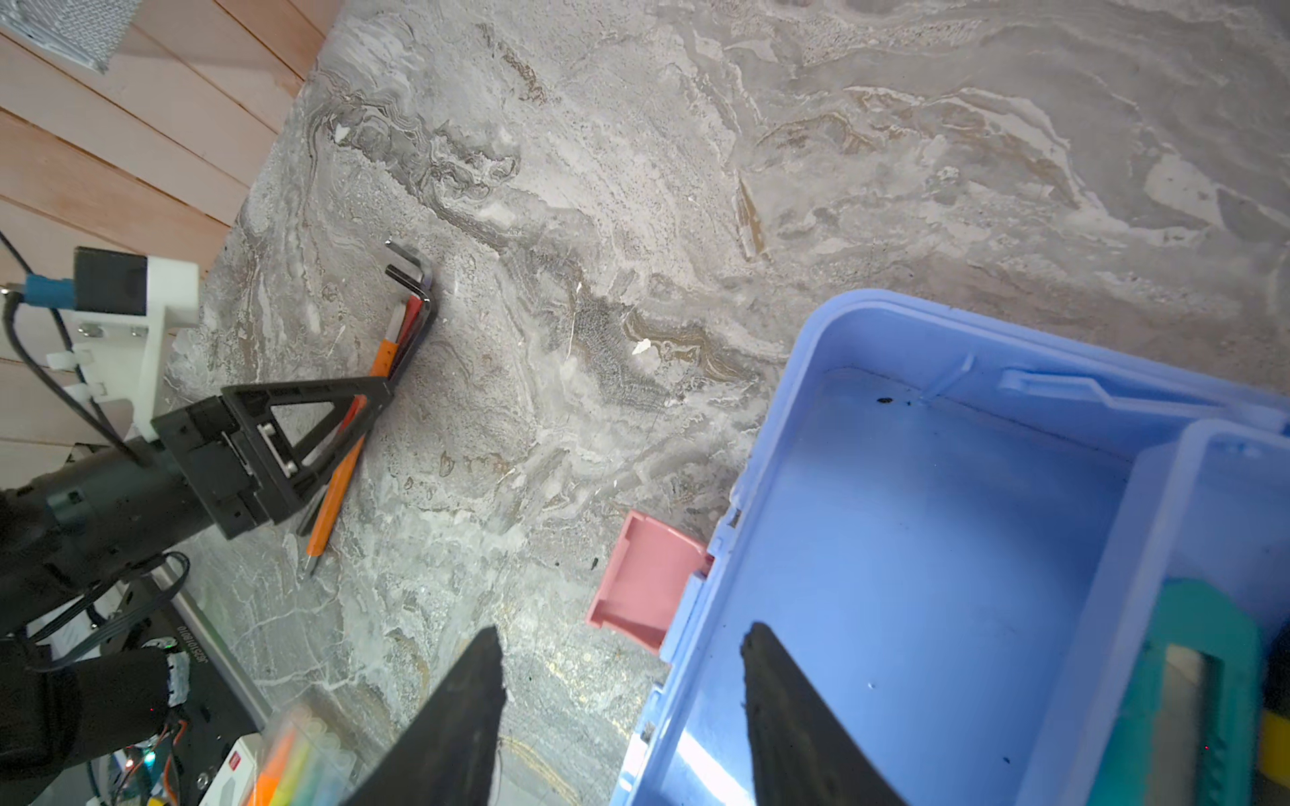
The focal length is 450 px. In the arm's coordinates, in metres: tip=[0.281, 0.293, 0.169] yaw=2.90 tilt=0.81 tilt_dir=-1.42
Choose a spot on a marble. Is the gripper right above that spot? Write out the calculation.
Marble: at (647, 174)
Going straight down, the gripper lands at: (691, 595)
Gap right in the picture: about -0.031 m
Gap up in the picture: about 0.236 m
Picture right, in the arm's axes = (cos(yaw), sin(yaw)) = (cos(2.90), sin(2.90)) = (-0.971, 0.239)
Picture up, in the arm's axes = (-sin(yaw), cos(yaw)) = (-0.239, -0.971)
Move = gap right * picture right + gap up * picture up = -0.031 * (-0.971, 0.239) + 0.236 * (-0.239, -0.971) = (-0.026, -0.237) m
New position = tip + move = (0.281, 0.293) + (-0.026, -0.237) = (0.255, 0.056) m
Distance to move = sqrt((-0.026)^2 + (-0.237)^2) = 0.238 m
Lined up (within 0.02 m)? 0.238 >= 0.02, so no
